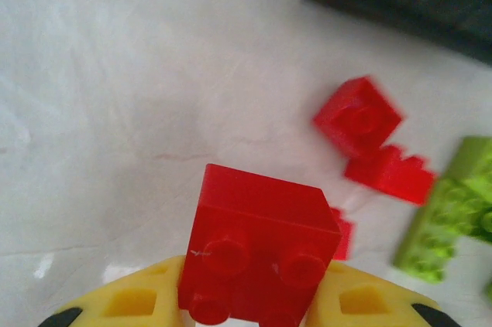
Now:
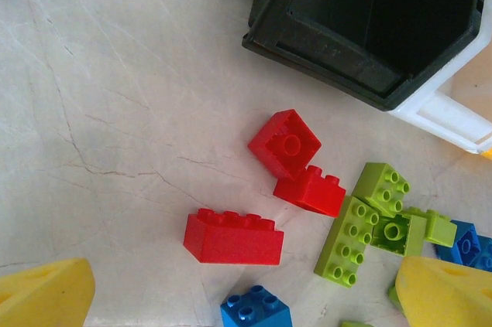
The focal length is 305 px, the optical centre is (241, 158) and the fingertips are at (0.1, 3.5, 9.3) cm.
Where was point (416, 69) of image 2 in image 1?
out of view
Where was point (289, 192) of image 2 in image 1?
[362, 174]
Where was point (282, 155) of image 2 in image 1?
[354, 132]
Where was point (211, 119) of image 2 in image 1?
[269, 92]
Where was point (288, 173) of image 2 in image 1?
[361, 153]
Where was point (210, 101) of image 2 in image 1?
[267, 71]
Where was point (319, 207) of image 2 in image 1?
[400, 194]
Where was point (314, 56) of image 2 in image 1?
[399, 2]
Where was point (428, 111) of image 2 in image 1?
out of view
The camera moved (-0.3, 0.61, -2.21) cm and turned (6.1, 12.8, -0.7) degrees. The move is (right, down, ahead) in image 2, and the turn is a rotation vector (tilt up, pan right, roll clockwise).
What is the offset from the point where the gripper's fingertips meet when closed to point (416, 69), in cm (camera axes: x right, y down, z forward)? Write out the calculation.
Same point in image 1: out of view, so can't triangulate
Estimated depth ≈ 19.1 cm
Right of the camera = (x - centre x) · depth / focal length = (416 - 241) · 19.1 / 305 = 11.0 cm
Down from the camera = (y - centre y) · depth / focal length = (69 - 158) · 19.1 / 305 = -5.6 cm
From the fingertips = (right, down, depth) - fingertips = (11.0, -5.6, 19.1) - (0.1, 3.5, 9.3) = (10.9, -9.1, 9.8) cm
If I closed now, would that point be between the fingertips? no
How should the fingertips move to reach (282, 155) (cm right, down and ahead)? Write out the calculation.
Same point in image 1: (354, 132)
Lens distortion: small
Without the rotation = (354, 132) rotated by (-6.1, -12.8, 0.7) degrees = (281, 166)
Parallax in y = 166 - 155 = 11 px
Pixels from centre = 166 - 158 = 8 px
Depth = (focal length · move down - pixels from centre · move ahead) / parallax = (305 · 0.61 - 8 · (-2.21)) / 11 = (186.05 - (-17.68)) / 11 = 203.73 / 11 = 18.5 cm
Right of the camera = (x - centre x) · depth / focal length = (282 - 241) · 18.5 / 305 = 2.5 cm
Down from the camera = (y - centre y) · depth / focal length = (155 - 158) · 18.5 / 305 = -0.2 cm
From the fingertips = (right, down, depth) - fingertips = (2.5, -0.2, 18.5) - (0.1, 3.5, 9.3) = (2.4, -3.7, 9.2) cm
If I closed now, would that point be between the fingertips? no
